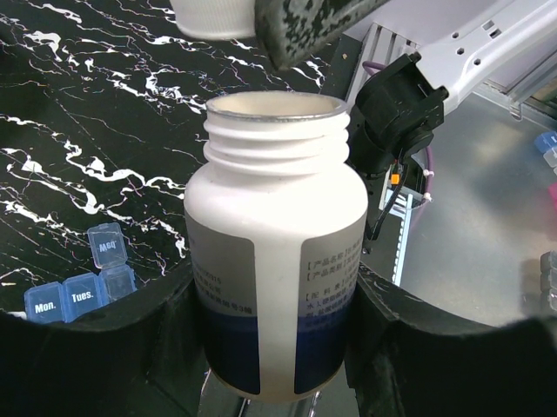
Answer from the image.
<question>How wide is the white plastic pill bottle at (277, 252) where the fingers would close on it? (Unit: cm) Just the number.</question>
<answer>4.7</answer>
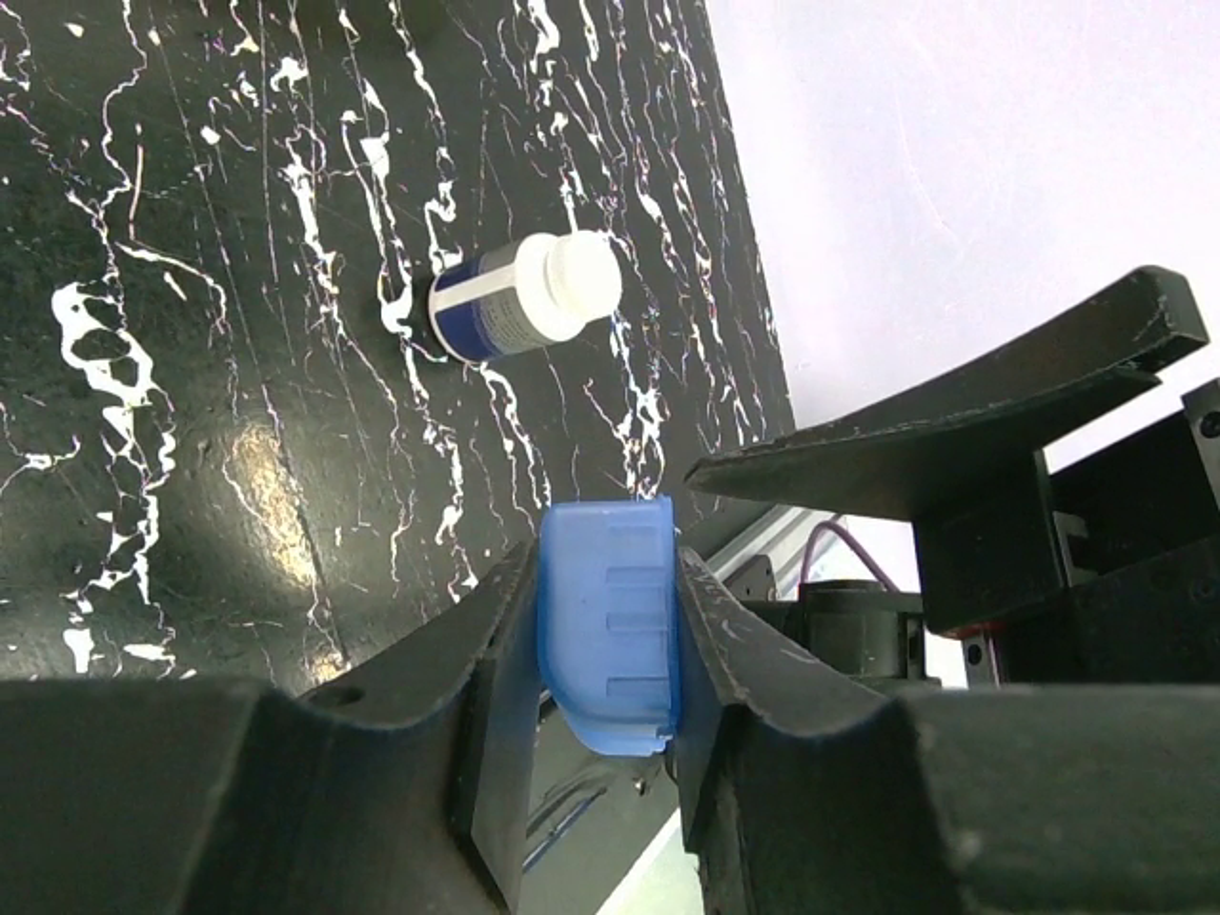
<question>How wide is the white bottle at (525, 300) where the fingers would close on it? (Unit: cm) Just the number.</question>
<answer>4.8</answer>
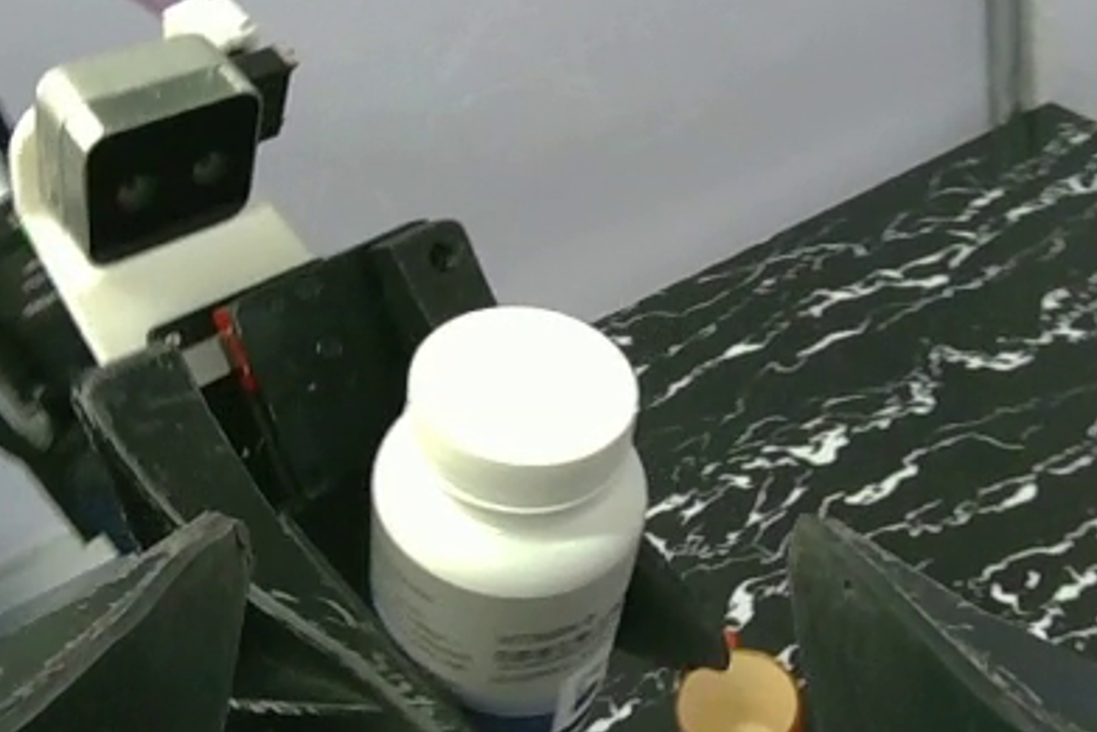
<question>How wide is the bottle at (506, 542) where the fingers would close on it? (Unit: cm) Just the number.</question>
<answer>4.8</answer>
